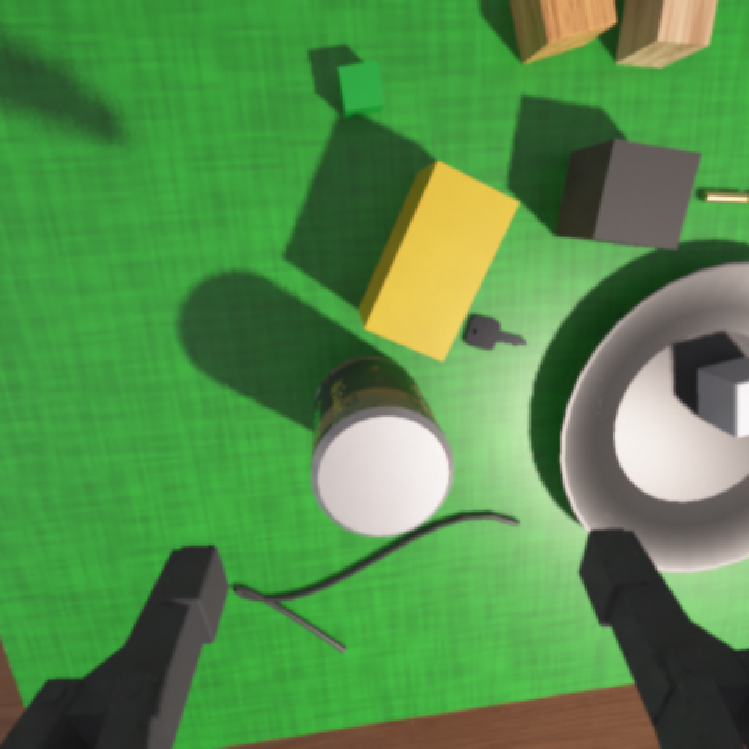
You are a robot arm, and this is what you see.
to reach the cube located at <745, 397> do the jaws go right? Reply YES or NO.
YES
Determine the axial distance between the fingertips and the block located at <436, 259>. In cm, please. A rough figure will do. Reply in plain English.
Ignoring sideways offset, the block located at <436, 259> is ahead of the fingertips along the gripper's pointing direction by 18cm.
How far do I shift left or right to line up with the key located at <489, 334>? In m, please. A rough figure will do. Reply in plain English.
Lining my fingers up with the key located at <489, 334> takes a sideways move of 0.07m right.
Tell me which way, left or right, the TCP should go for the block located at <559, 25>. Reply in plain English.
To reach the block located at <559, 25>, the hand has to go right.
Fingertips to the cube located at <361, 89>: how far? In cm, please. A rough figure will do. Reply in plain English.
Right now, the cube located at <361, 89> is 26cm from the gripper tips.
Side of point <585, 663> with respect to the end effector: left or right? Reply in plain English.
Horizontally, point <585, 663> is offset from the gripper to the right.
